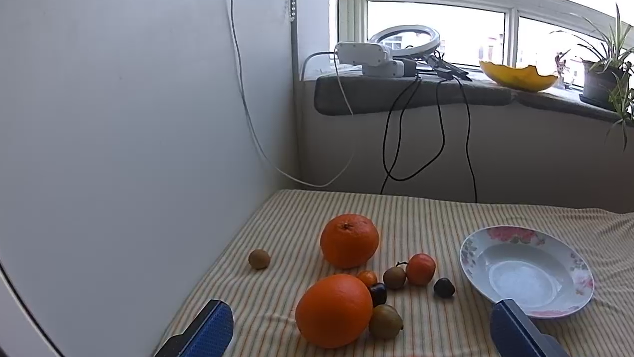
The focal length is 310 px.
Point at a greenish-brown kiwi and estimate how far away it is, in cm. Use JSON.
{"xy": [385, 321], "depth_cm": 27.7}
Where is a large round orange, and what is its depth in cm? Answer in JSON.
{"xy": [333, 310], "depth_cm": 25.2}
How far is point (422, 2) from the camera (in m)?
1.102
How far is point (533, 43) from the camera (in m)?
1.106
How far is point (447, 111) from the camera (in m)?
0.589
